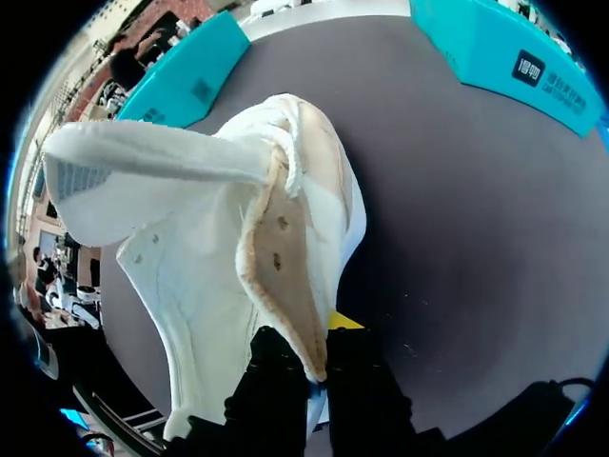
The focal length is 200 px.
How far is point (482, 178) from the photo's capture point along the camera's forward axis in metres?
0.14

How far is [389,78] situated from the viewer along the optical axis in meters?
0.19

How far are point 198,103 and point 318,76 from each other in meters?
0.21

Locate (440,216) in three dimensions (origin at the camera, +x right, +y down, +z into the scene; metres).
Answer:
(0.103, -0.015, 0.147)

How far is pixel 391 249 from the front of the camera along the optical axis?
15.4 centimetres

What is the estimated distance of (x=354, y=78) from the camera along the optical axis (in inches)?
7.90

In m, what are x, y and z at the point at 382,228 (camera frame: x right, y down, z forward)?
(0.052, -0.005, 0.160)

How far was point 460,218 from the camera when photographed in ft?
0.46

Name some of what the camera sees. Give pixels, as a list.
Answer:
- shoe (220,276)

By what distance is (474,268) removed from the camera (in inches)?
5.11

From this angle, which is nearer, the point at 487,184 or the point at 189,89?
the point at 487,184

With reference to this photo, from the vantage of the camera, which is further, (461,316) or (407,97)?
(407,97)

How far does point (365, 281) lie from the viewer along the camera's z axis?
0.16 meters

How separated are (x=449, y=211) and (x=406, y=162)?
59 mm

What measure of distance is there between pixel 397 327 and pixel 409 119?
7.89 inches

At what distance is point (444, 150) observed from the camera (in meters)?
0.15

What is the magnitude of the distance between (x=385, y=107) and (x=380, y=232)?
0.468 feet
